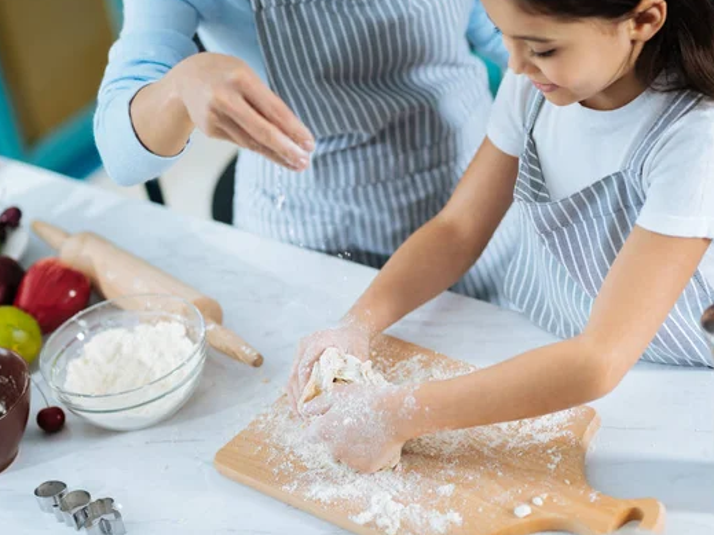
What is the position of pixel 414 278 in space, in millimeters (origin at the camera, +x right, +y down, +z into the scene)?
(74, 14, 1234)

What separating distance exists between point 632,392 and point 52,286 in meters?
0.77

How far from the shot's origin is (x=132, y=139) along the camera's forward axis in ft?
4.19

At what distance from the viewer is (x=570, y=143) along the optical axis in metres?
1.14

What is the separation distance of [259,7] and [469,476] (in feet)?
2.45

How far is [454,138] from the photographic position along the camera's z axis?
1562 mm

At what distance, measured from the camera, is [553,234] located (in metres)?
1.18

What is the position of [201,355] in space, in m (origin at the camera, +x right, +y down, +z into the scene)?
(-0.18, 0.10, 1.15)

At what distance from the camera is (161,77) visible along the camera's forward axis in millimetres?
1293

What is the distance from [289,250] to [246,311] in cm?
15

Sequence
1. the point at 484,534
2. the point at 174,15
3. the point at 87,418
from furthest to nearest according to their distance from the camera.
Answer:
the point at 174,15
the point at 87,418
the point at 484,534

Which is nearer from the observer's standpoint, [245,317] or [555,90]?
[555,90]

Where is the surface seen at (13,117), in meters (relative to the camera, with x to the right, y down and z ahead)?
(-1.12, -0.49, 3.19)

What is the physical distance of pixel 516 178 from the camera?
125 centimetres

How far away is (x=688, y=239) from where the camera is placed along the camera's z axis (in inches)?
37.9

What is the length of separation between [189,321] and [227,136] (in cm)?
28

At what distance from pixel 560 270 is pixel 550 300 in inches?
1.7

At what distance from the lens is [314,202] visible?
1.57 metres

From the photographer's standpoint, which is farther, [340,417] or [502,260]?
[502,260]

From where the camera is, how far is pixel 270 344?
1245mm

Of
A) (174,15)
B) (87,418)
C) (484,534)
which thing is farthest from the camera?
(174,15)

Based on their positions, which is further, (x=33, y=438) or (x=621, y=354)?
(x=33, y=438)

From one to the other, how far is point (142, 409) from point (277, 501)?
8.1 inches
